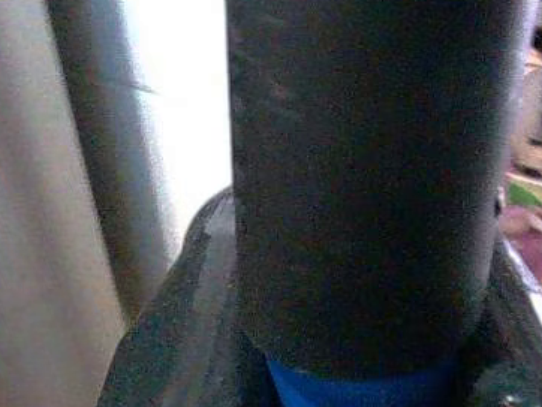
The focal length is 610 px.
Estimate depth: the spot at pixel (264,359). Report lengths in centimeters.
6.2 cm.
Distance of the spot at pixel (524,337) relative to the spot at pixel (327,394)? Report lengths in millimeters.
21 mm.
